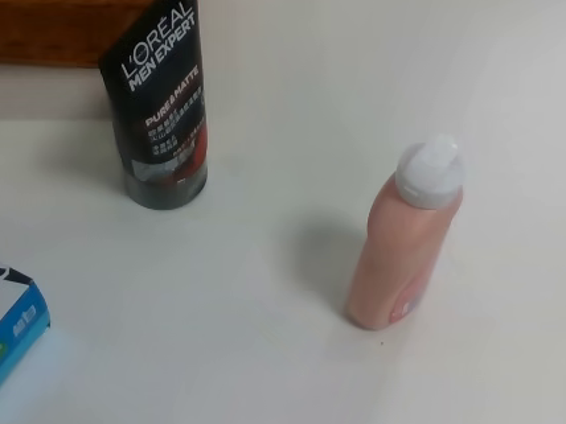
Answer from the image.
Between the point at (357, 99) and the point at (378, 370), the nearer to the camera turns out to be the point at (378, 370).
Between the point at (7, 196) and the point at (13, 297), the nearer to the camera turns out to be the point at (13, 297).
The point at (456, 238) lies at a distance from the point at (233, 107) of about 15.6 centimetres.
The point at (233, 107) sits 49.7 centimetres from the camera.
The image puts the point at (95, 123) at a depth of 48.1 centimetres.
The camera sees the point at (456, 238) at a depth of 45.5 centimetres.
